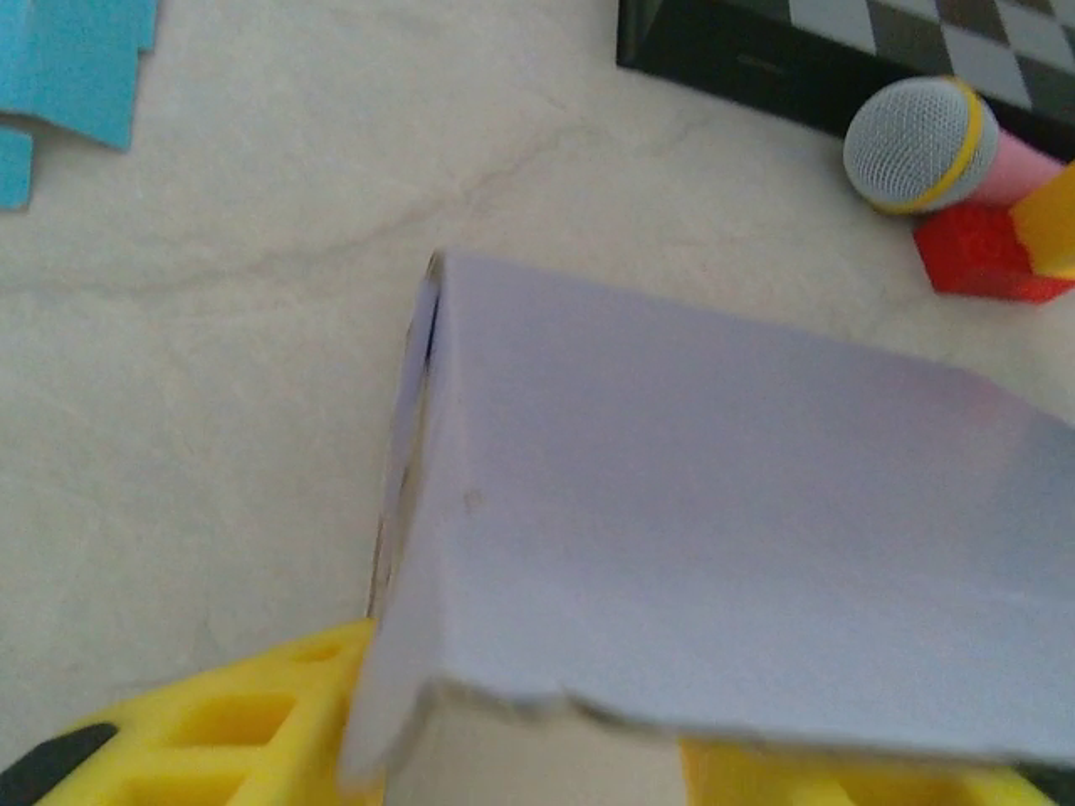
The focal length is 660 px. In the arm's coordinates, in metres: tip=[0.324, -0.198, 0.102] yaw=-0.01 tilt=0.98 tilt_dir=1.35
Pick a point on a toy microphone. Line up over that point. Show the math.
Toy microphone: at (916, 146)
Where the gripper would land: (433, 699)
Error right in the image ≈ 0.168 m
Error up in the image ≈ 0.194 m
Image right, in the arm's axes = (cos(yaw), sin(yaw)) = (cos(-0.01), sin(-0.01)) = (1.000, -0.010)
Image up, in the arm's axes = (-sin(yaw), cos(yaw)) = (0.010, 1.000)
Move = error right × image right + error up × image up = 0.168 × (1.000, -0.010) + 0.194 × (0.010, 1.000) = (0.170, 0.192) m
Target = tip + move = (0.324, -0.198) + (0.170, 0.192) = (0.494, -0.006) m
Distance to move = √(0.170² + 0.192²) = 0.256 m
Lined up before moving (within 0.02 m)? 0.256 ≥ 0.02, so no
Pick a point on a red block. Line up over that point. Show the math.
Red block: at (983, 252)
Where the gripper would land: (433, 699)
Error right in the image ≈ 0.210 m
Error up in the image ≈ 0.166 m
Image right, in the arm's axes = (cos(yaw), sin(yaw)) = (cos(-0.01), sin(-0.01)) = (1.000, -0.010)
Image up, in the arm's axes = (-sin(yaw), cos(yaw)) = (0.010, 1.000)
Move = error right × image right + error up × image up = 0.210 × (1.000, -0.010) + 0.166 × (0.010, 1.000) = (0.212, 0.164) m
Target = tip + move = (0.324, -0.198) + (0.212, 0.164) = (0.536, -0.034) m
Distance to move = √(0.212² + 0.164²) = 0.268 m
Lined up before moving (within 0.02 m)? 0.268 ≥ 0.02, so no
